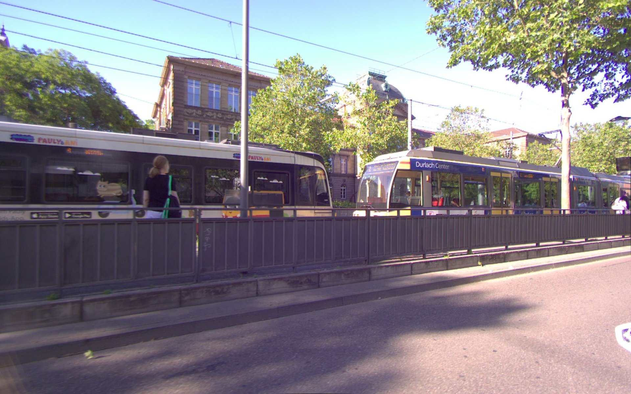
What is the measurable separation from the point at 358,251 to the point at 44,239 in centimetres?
426

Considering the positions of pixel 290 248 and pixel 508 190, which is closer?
pixel 290 248

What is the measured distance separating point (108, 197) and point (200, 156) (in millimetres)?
2894

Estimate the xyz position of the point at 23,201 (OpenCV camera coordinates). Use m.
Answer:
(-7.71, 0.05, 8.47)

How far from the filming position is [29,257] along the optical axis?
3393mm

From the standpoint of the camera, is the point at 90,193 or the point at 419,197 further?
the point at 419,197

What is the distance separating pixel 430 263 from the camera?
6.28 meters

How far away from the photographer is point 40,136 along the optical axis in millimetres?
8696

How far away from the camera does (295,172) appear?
12.5m

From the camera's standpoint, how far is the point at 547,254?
27.9ft

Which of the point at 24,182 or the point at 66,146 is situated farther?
the point at 24,182

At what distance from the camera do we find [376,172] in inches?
485

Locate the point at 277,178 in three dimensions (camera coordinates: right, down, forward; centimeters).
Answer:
(-183, -92, 1471)

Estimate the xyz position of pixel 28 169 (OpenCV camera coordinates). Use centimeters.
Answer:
(-768, -76, 860)

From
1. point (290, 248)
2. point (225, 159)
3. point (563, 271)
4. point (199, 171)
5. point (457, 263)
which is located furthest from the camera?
point (199, 171)

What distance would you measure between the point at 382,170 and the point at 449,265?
5.84 meters

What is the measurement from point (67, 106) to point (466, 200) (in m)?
30.9

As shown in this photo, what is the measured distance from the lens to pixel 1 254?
329 cm

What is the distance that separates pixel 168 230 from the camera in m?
4.04

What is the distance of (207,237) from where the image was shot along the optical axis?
4280 mm

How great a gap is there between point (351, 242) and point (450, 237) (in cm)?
257

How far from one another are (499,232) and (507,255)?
53 cm

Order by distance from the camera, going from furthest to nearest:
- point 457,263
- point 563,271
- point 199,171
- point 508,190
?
1. point 508,190
2. point 199,171
3. point 563,271
4. point 457,263
